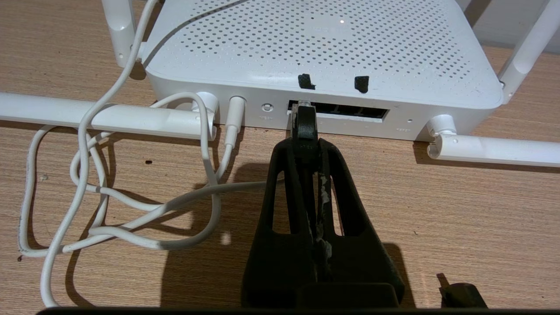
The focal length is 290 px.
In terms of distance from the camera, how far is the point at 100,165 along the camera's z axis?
14.5 centimetres

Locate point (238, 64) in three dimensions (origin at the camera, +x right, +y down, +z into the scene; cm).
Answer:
(-2.3, -5.1, 15.0)

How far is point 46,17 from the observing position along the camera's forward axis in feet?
0.69

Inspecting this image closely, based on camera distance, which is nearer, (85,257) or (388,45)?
(85,257)

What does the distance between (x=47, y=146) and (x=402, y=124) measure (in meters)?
0.20

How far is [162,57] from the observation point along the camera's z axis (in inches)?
5.88

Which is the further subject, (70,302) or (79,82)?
(79,82)

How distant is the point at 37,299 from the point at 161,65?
0.387 ft

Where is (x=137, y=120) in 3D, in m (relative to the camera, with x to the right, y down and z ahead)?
(-0.072, -0.020, 0.141)

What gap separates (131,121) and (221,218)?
0.07 m

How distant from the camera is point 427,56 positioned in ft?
0.55

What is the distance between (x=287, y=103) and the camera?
0.15 meters

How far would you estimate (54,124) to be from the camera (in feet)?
0.47

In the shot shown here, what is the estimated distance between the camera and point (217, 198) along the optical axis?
0.447 feet

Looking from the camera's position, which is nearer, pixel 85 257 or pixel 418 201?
pixel 85 257

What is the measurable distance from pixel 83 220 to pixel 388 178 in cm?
16.0

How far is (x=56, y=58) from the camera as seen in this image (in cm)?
19.0

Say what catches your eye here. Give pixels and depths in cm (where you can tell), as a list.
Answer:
- ethernet cable (304, 124)
- white router (323, 48): 16.1 cm
